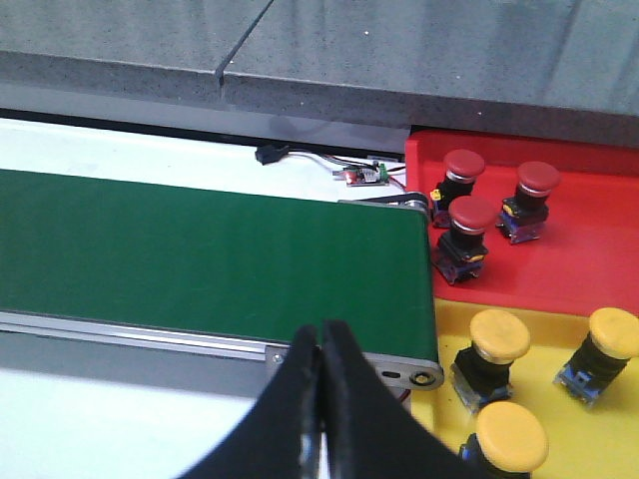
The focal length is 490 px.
Suppose the photo is turned upside down. Does the red button at 464,164 end up nearer the bottom than the yellow button at 511,436?

yes

Starting at the camera, which would the arm touch after the longer straight move, the yellow button at 511,436 or the red button at 464,164?

the red button

In a camera frame with z pointing forward, is the z-offset from the yellow button at 511,436 to the red button at 464,164 negative or positive?

positive

